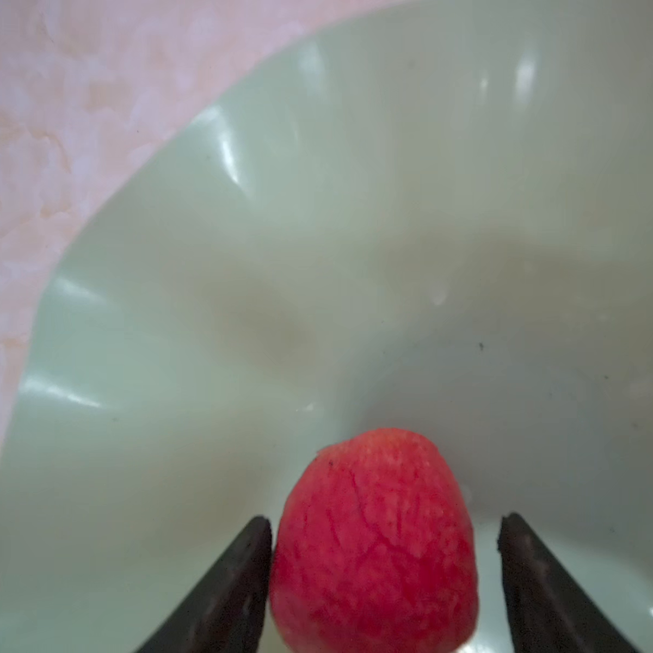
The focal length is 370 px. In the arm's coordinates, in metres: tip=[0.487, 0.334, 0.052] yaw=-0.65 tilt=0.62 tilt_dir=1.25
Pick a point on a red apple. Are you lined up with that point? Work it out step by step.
Red apple: at (375, 542)
Going straight down, the gripper lands at: (377, 536)
Error right in the image ≈ 0.004 m
Error up in the image ≈ 0.005 m
Image right, in the arm's axes = (cos(yaw), sin(yaw)) = (cos(-0.65), sin(-0.65)) = (0.796, -0.605)
Image up, in the arm's axes = (-sin(yaw), cos(yaw)) = (0.605, 0.796)
Move = error right × image right + error up × image up = 0.004 × (0.796, -0.605) + 0.005 × (0.605, 0.796) = (0.006, 0.002) m
Goal = tip + move = (0.487, 0.334) + (0.006, 0.002) = (0.493, 0.336) m
Length of the move = √(0.006² + 0.002²) = 0.006 m
Lined up (within 0.02 m)? 0.006 < 0.02, so yes
